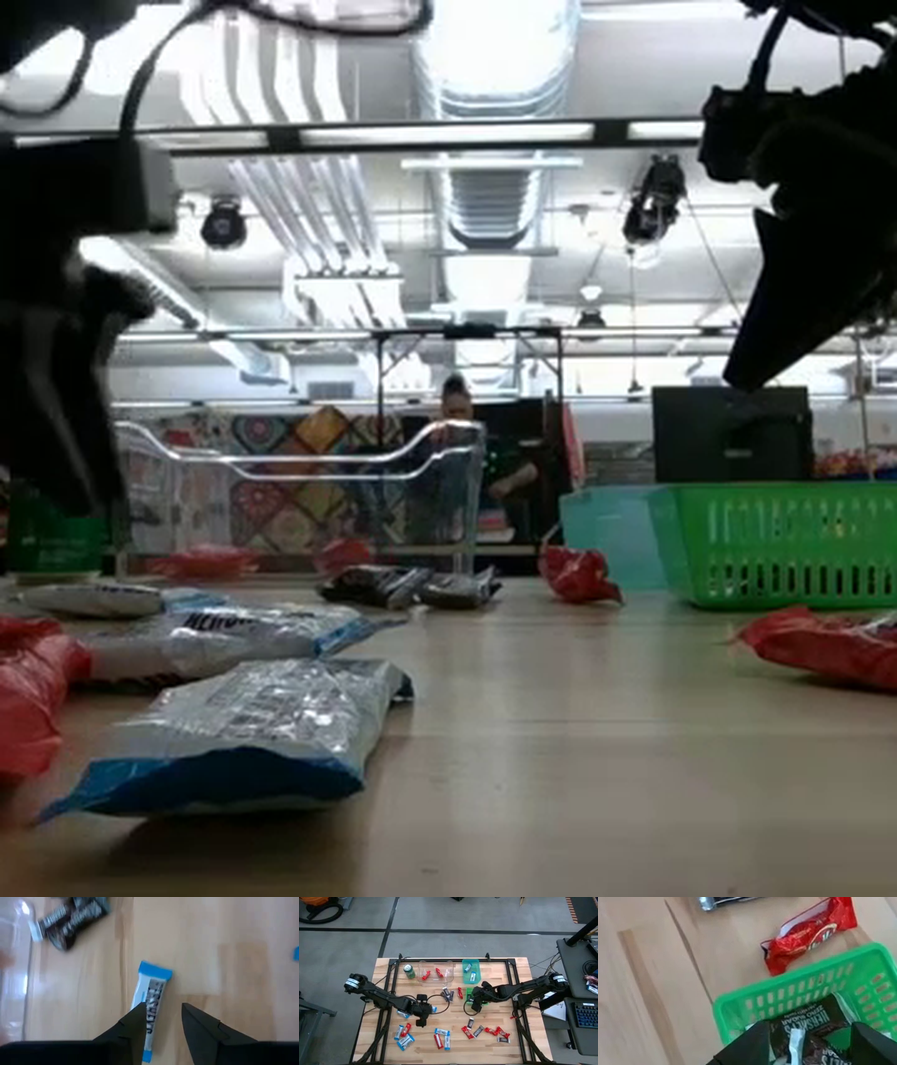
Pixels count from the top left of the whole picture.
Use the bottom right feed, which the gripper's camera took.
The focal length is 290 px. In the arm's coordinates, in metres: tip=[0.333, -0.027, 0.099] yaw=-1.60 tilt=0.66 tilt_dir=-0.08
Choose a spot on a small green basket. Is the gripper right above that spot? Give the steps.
Small green basket: pixel (799, 992)
Spot straight below the gripper: (801, 1055)
Offset right in the picture ≈ -0.001 m
Offset up in the picture ≈ 0.040 m
Picture right, in the arm's axes = (cos(yaw), sin(yaw)) = (cos(-1.60), sin(-1.60)) = (-0.029, -1.000)
Picture up, in the arm's axes = (-sin(yaw), cos(yaw)) = (1.000, -0.029)
Move = offset right × picture right + offset up × picture up = -0.001 × (-0.029, -1.000) + 0.040 × (1.000, -0.029) = (0.040, 0.000) m
Target = tip + move = (0.333, -0.027) + (0.040, 0.000) = (0.373, -0.027) m
Distance to move = √(0.040² + 0.000²) = 0.040 m
Lined up (within 0.02 m)? 0.040 ≥ 0.02, so no
